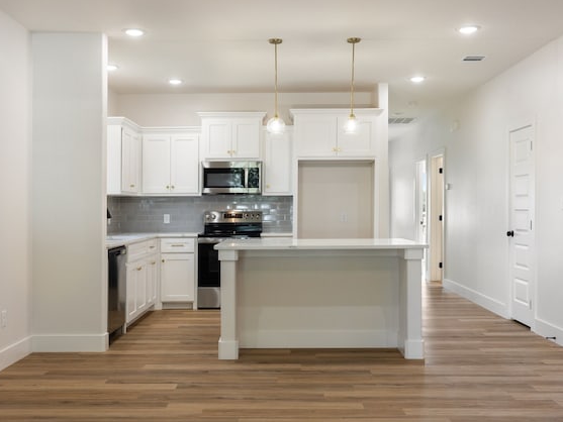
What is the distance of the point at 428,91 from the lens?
251 inches

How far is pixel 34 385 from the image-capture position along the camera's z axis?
3389 mm

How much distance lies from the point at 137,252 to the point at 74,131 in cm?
148

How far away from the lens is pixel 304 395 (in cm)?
318

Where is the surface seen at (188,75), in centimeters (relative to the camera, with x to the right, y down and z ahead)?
(-105, -154, 561)

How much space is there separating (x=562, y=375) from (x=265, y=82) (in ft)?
14.0

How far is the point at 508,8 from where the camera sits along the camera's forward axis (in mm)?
3740

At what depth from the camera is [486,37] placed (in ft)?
14.4

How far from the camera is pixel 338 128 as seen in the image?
5979 millimetres

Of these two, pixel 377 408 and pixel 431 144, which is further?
pixel 431 144

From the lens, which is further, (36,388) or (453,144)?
(453,144)

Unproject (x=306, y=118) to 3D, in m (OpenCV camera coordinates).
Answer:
(0.30, -1.12, 5.97)

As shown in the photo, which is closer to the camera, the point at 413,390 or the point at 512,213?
the point at 413,390

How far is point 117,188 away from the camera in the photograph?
5537 mm

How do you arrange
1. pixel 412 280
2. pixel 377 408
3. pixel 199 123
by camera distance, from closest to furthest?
pixel 377 408 → pixel 412 280 → pixel 199 123

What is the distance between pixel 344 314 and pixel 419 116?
4.87 meters

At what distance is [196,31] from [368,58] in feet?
5.77

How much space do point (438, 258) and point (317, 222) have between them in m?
2.95

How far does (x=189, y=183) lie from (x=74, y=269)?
2.31 metres

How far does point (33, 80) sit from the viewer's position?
4183mm

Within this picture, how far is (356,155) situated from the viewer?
594cm

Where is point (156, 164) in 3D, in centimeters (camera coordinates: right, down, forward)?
(-160, -60, 630)

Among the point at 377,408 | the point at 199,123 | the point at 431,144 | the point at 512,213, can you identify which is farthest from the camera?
the point at 431,144
